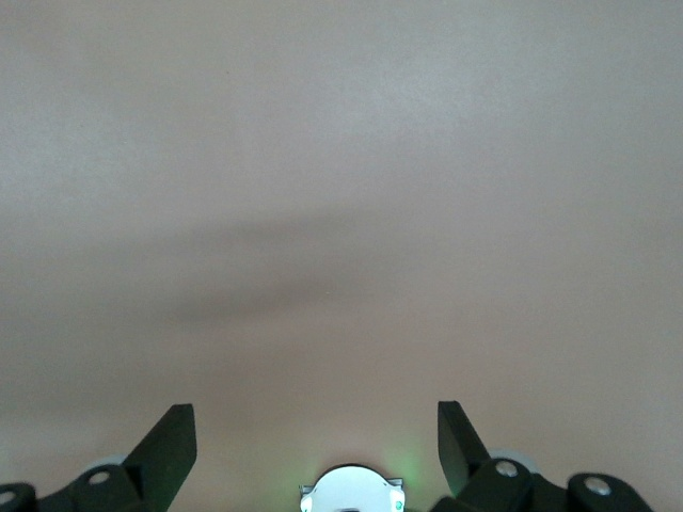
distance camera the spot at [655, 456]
28.5 inches.
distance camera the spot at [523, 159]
23.5 inches.
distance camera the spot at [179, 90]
22.8 inches.
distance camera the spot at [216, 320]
26.4 inches.
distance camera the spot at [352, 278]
25.5 inches.
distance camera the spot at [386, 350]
26.8 inches.
